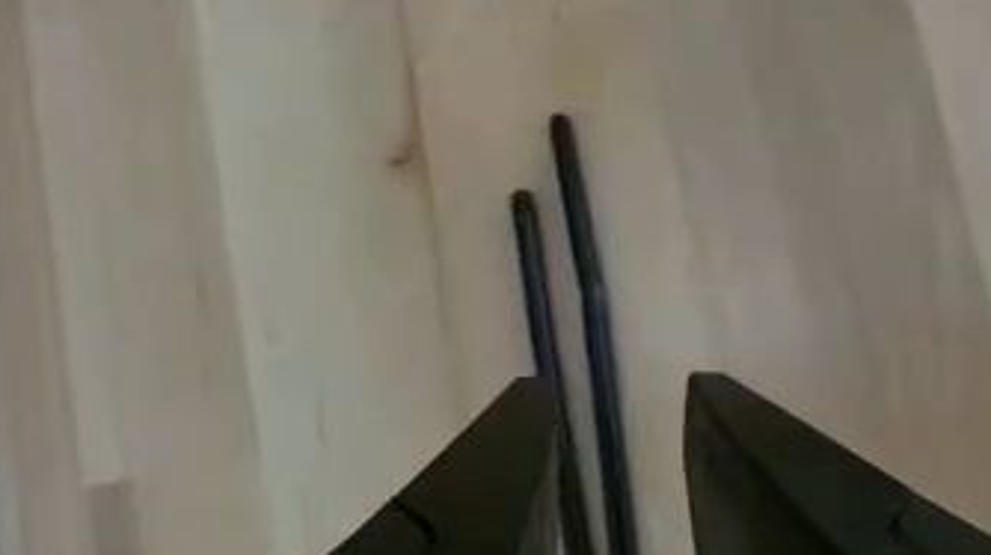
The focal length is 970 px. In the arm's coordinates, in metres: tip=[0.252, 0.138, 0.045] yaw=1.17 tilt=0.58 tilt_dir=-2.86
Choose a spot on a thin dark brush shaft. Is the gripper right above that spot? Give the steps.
Thin dark brush shaft: pixel (600, 357)
Going straight down, the gripper lands at: (739, 408)
Offset right in the image ≈ -0.023 m
Offset up in the image ≈ 0.009 m
Image right, in the arm's axes = (cos(yaw), sin(yaw)) = (cos(1.17), sin(1.17)) = (0.390, 0.921)
Image up, in the arm's axes = (-sin(yaw), cos(yaw)) = (-0.921, 0.390)
Move = offset right × image right + offset up × image up = -0.023 × (0.390, 0.921) + 0.009 × (-0.921, 0.390) = (-0.017, -0.018) m
Target = tip + move = (0.252, 0.138) + (-0.017, -0.018) = (0.235, 0.120) m
Length of the move = √((-0.017)² + (-0.018)²) = 0.025 m
Lined up (within 0.02 m)? 0.025 ≥ 0.02, so no
